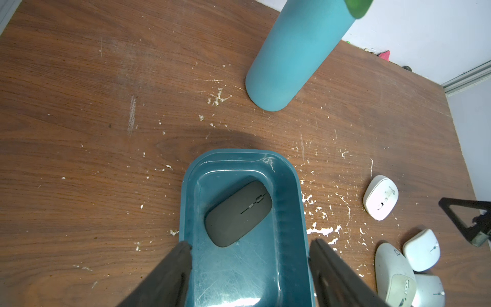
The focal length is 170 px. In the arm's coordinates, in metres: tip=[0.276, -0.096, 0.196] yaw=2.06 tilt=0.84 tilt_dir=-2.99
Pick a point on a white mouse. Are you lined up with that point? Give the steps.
White mouse: pixel (381, 196)
Spot straight below the gripper: (206, 225)
Gap right in the image ≈ 0.350 m
Gap up in the image ≈ 0.042 m
Image right, in the arm's axes = (cos(yaw), sin(yaw)) = (cos(2.06), sin(2.06)) = (-0.470, 0.883)
Image up, in the arm's axes = (-sin(yaw), cos(yaw)) = (-0.883, -0.470)
Move = gap right × image right + gap up × image up = 0.350 × (-0.470, 0.883) + 0.042 × (-0.883, -0.470) = (-0.202, 0.289) m
New position = tip + move = (0.276, -0.096) + (-0.202, 0.289) = (0.074, 0.193) m
Distance to move = √((-0.202)² + 0.289²) = 0.353 m
Lined up (within 0.02 m)? 0.353 ≥ 0.02, so no
